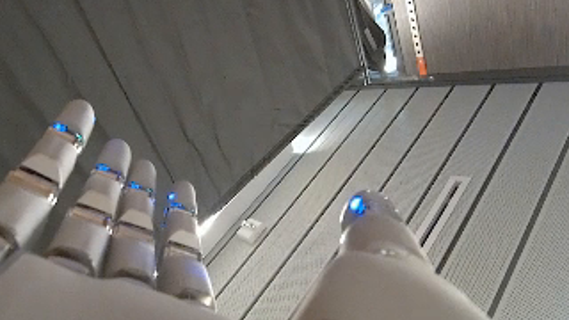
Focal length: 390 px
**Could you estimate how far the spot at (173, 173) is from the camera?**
About 3.2ft.

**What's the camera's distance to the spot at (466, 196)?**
Roughly 6.2ft.

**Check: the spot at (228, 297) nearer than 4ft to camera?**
No.

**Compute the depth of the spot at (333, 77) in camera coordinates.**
That's 4.4ft.

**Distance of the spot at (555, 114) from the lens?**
Close to 7.0ft.

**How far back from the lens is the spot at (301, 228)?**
It's about 6.8ft away.

